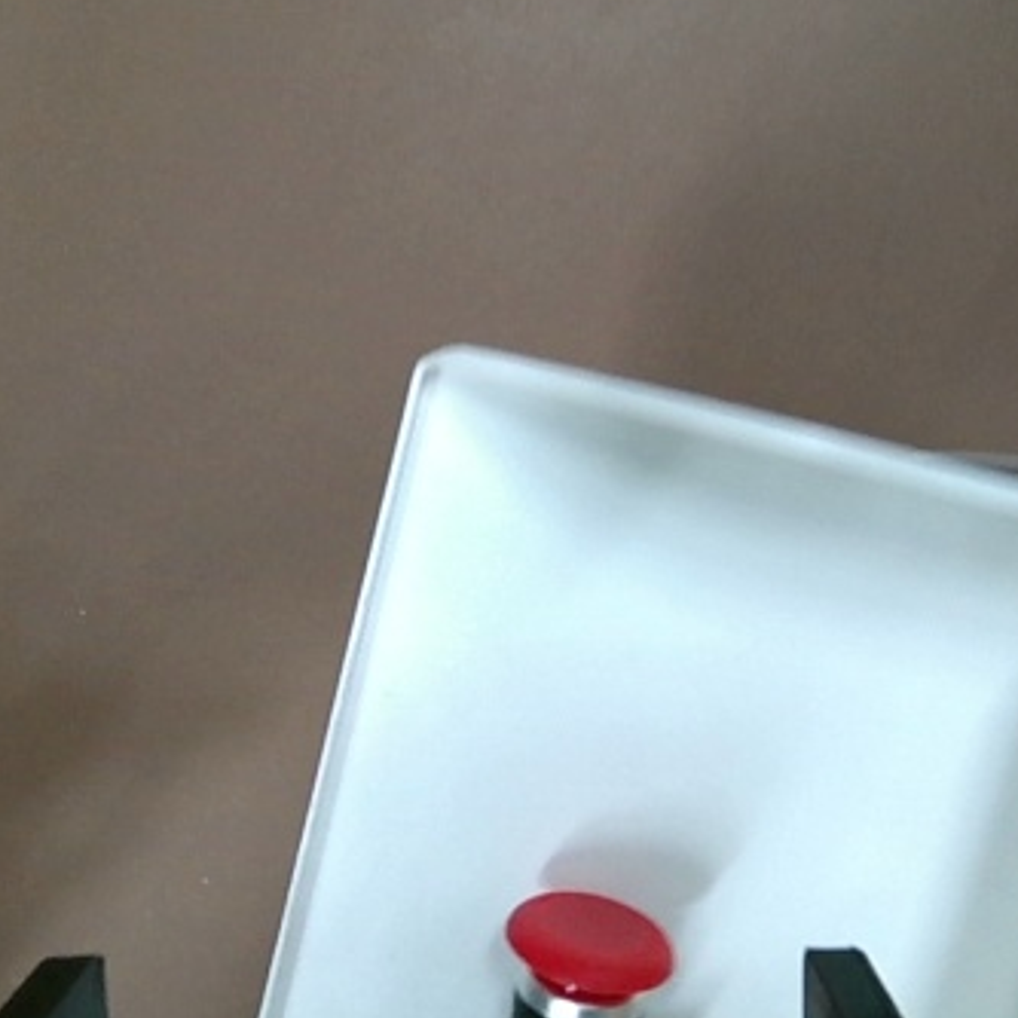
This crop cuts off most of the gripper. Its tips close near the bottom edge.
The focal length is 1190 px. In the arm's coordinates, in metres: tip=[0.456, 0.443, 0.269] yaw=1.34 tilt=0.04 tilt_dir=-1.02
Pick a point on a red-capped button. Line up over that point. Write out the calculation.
Red-capped button: pixel (591, 949)
Going straight down, the gripper lands at: (495, 726)
Offset right in the picture ≈ 0.021 m
Offset up in the picture ≈ -0.042 m
Picture right, in the arm's axes = (cos(yaw), sin(yaw)) = (cos(1.34), sin(1.34)) = (0.229, 0.973)
Picture up, in the arm's axes = (-sin(yaw), cos(yaw)) = (-0.973, 0.229)
Move = offset right · picture right + offset up · picture up = 0.021 · (0.229, 0.973) + (-0.042) · (-0.973, 0.229) = (0.046, 0.011) m
Target = tip + move = (0.456, 0.443) + (0.046, 0.011) = (0.502, 0.454) m
Length of the move = √(0.046² + 0.011²) = 0.047 m
Already lined up (within 0.02 m)? 0.047 ≥ 0.02, so no
